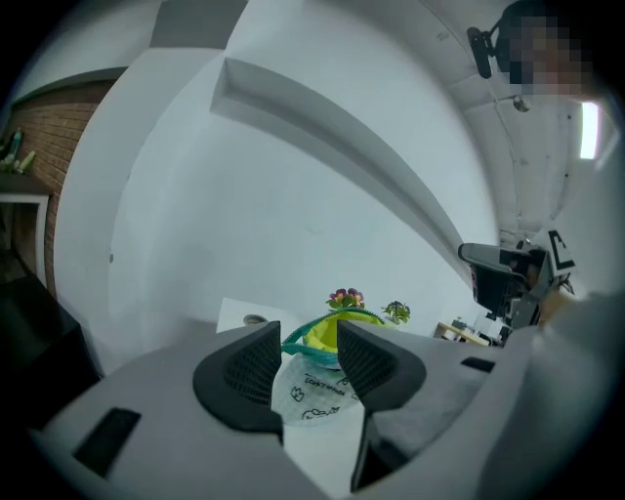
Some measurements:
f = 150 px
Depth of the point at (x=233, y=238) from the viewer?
About 496 mm.

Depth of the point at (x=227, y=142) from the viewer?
About 428 mm.

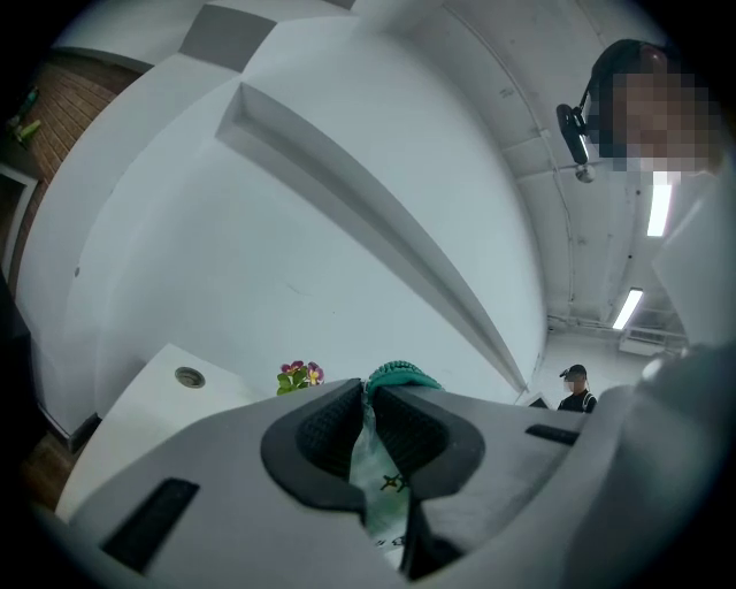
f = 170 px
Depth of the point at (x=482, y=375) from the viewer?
About 1399 mm.

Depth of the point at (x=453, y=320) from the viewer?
About 1036 mm.

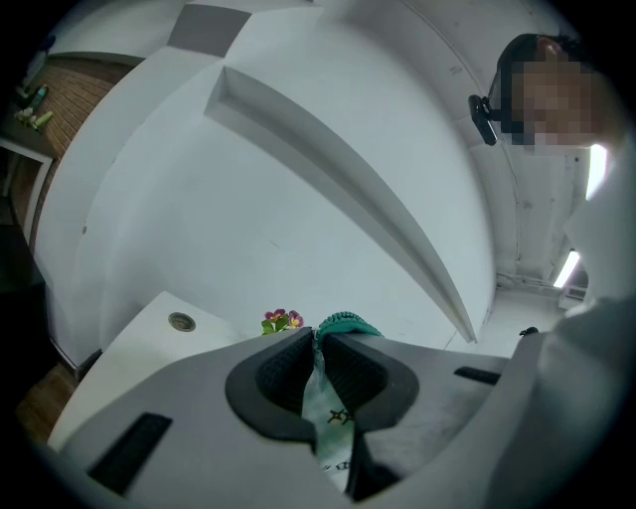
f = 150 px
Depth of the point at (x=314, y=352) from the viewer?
About 98 mm.

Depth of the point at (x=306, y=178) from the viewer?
About 589 mm.

